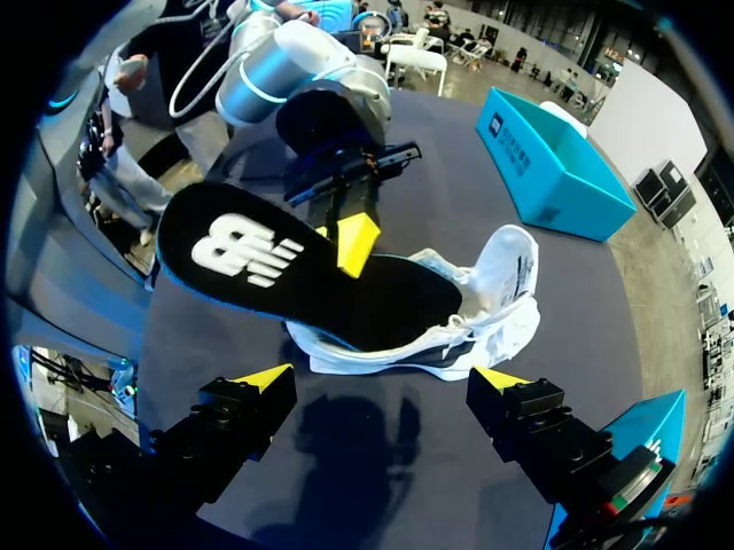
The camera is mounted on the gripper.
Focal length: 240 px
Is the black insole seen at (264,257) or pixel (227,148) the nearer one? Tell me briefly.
Pretty sure it's the black insole seen at (264,257).
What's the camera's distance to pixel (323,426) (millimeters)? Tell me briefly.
About 227 millimetres from the camera.
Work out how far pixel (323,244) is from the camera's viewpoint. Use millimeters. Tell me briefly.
Depth: 143 millimetres.
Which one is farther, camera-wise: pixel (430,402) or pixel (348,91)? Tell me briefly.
Pixel (430,402) is the more distant one.
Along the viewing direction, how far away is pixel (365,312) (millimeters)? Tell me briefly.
179 millimetres or so.
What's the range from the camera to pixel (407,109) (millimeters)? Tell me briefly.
548 millimetres from the camera.
